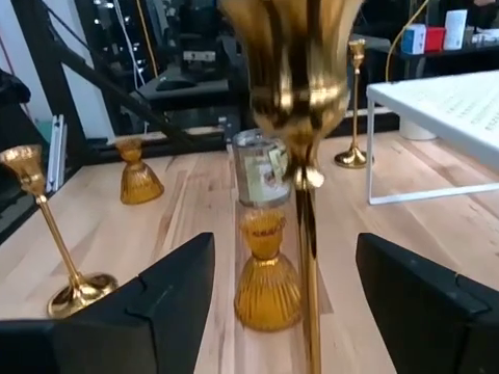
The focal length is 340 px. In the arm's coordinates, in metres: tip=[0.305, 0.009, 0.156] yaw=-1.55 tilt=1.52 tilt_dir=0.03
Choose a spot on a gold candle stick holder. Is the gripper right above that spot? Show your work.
Gold candle stick holder: at (90, 286)
Going straight down, the gripper lands at: (296, 294)
Offset right in the picture ≈ -0.200 m
Offset up in the picture ≈ 0.177 m
Picture right, in the arm's axes = (cos(yaw), sin(yaw)) = (cos(-1.55), sin(-1.55)) = (0.021, -1.000)
Picture up, in the arm's axes = (-sin(yaw), cos(yaw)) = (1.000, 0.021)
Move = offset right × picture right + offset up × picture up = -0.200 × (0.021, -1.000) + 0.177 × (1.000, 0.021) = (0.173, 0.204) m
Target = tip + move = (0.305, 0.009) + (0.173, 0.204) = (0.478, 0.213) m
Length of the move = √(0.173² + 0.204²) = 0.267 m
Lined up (within 0.02 m)? 0.267 ≥ 0.02, so no
